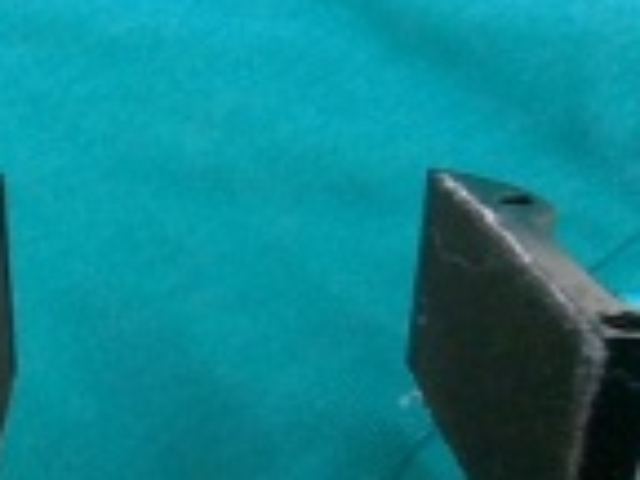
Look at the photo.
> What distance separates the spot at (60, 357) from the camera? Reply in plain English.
148mm, roughly.
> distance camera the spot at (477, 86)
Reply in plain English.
Approximately 165mm.
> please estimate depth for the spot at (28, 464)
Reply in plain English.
I'd say 142mm.
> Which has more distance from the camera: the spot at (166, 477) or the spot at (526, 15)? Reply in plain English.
The spot at (526, 15), it's more distant.
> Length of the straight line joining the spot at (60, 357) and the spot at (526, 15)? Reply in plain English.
My estimate is 93mm.
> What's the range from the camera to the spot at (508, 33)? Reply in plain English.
Approximately 166mm.
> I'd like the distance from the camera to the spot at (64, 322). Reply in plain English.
That's 150mm.
